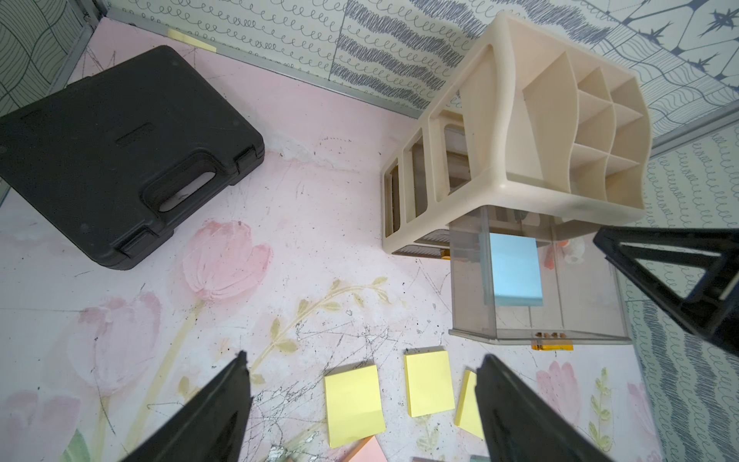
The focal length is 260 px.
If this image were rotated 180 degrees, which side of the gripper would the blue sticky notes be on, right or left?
left

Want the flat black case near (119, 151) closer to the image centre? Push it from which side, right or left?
left

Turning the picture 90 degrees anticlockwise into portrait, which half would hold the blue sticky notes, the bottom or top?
top

